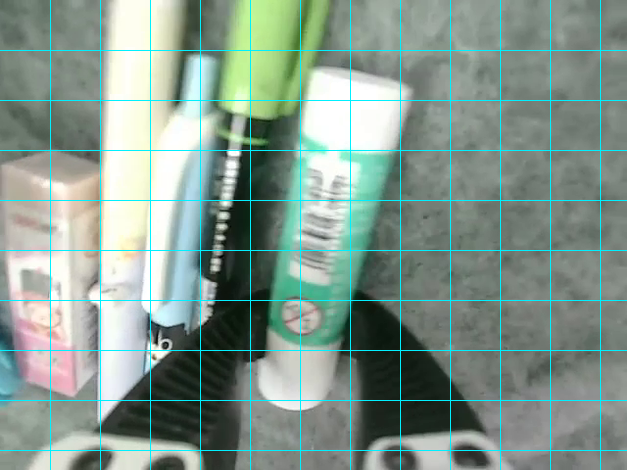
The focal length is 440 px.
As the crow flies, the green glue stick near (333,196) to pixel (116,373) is 8 cm.
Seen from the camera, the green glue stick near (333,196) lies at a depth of 9 cm.
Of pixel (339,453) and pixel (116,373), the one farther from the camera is pixel (339,453).
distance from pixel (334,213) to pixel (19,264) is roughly 7 cm
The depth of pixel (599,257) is 11 cm.
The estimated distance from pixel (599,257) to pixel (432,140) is 5 cm.
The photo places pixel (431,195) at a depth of 11 cm.
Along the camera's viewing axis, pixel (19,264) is 10 cm out.
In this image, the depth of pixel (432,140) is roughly 10 cm.
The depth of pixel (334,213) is 9 cm.
